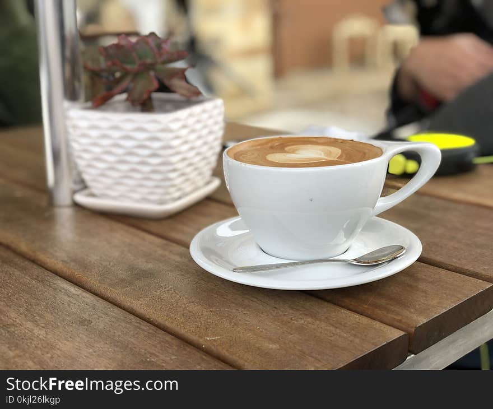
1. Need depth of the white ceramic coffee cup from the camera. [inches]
about 25.1 inches
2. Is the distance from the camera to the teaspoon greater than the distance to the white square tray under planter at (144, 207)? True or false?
false
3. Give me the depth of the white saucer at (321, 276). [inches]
about 25.5 inches
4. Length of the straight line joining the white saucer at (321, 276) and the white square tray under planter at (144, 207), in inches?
about 8.5 inches
